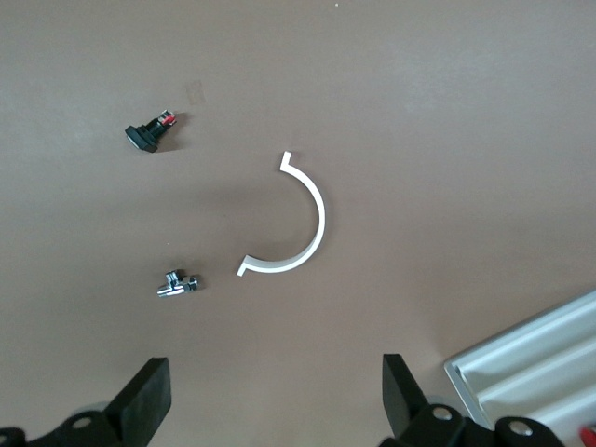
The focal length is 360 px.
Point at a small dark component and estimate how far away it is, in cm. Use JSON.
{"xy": [145, 135], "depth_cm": 46.6}
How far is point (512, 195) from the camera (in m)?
0.504
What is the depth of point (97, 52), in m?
0.480
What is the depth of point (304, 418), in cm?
61.8
